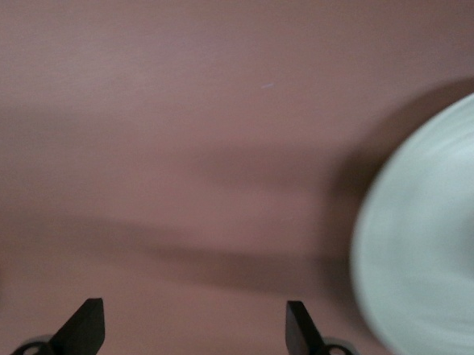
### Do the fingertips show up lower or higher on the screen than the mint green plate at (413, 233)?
lower

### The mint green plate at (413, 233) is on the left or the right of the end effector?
right

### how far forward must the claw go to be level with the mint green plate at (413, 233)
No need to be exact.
3 in

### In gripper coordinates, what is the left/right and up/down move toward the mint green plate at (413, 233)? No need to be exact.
right by 6 in, then up by 1 in

